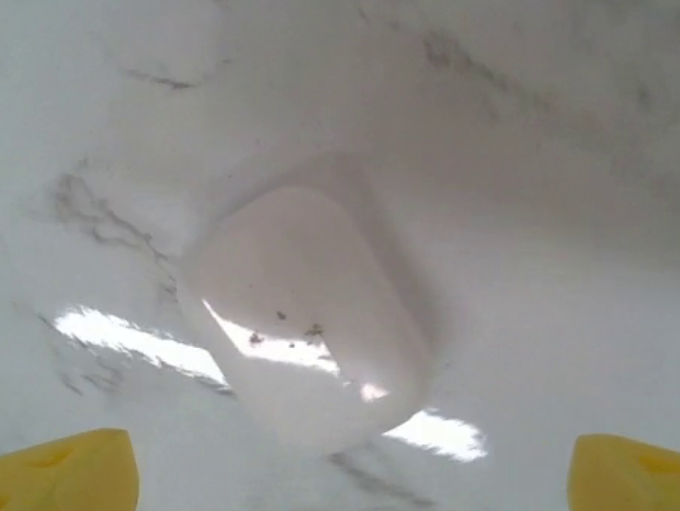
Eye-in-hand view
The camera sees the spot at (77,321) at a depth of 15.8 cm.
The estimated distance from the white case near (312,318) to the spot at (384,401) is 2.5 cm.
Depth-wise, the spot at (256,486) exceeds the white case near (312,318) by 3.1 cm.
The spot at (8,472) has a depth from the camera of 7.6 cm.
